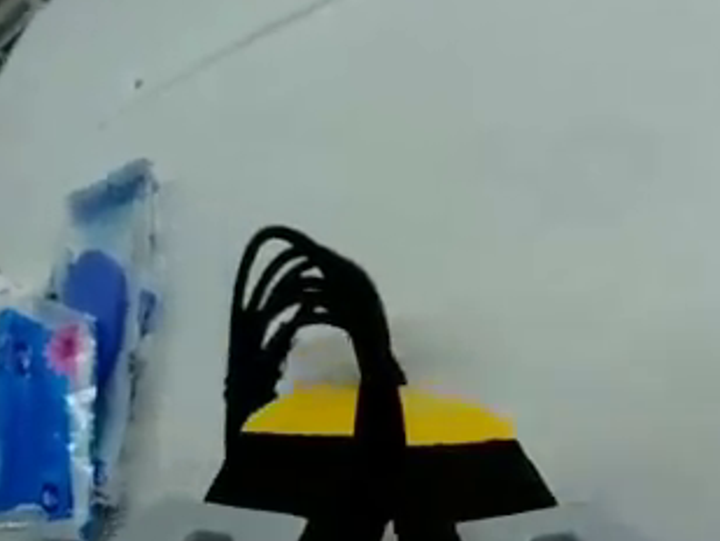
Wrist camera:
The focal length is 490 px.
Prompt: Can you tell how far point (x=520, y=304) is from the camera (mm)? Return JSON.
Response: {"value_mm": 186}

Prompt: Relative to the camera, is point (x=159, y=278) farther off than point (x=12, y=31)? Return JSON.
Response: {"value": false}

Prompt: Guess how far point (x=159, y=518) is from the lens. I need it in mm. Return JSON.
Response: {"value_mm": 64}

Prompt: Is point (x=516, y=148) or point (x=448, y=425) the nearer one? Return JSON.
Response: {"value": "point (x=448, y=425)"}

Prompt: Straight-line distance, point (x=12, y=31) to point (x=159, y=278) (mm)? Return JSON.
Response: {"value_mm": 2801}

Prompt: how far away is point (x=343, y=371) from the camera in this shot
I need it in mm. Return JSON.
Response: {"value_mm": 205}

